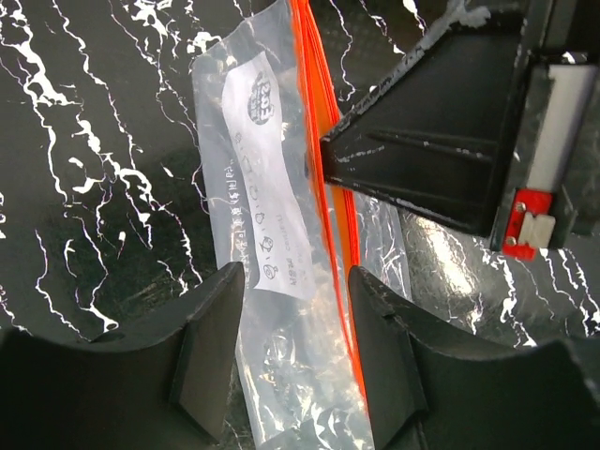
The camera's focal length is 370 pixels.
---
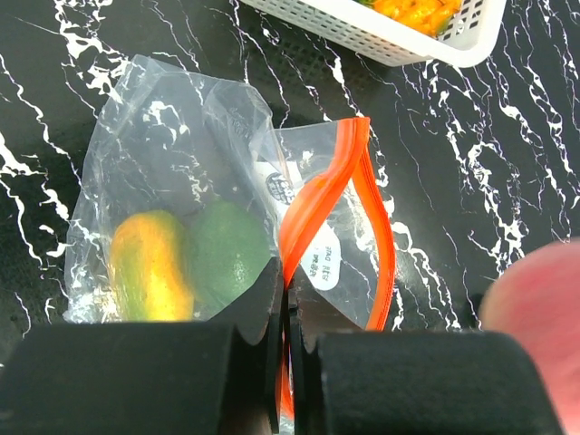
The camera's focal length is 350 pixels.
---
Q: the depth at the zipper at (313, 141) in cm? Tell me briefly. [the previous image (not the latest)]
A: Estimated at 15cm.
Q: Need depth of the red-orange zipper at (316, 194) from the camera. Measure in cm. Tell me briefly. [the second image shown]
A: Somewhere near 12cm.
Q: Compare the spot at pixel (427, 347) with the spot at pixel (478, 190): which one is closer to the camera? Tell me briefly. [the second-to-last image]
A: the spot at pixel (427, 347)
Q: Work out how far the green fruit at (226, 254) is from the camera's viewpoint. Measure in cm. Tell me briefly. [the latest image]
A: 34cm.
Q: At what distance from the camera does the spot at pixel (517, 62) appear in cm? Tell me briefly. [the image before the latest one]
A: 9cm or so.
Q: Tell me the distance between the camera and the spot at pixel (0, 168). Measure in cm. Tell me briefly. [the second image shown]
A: Close to 29cm.
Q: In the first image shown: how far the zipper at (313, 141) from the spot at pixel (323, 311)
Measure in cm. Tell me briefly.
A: 17cm
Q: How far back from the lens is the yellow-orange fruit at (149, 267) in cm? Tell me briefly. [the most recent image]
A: Its depth is about 32cm.
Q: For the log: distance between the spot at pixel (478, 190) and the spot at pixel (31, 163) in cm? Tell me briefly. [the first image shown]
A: approx 31cm
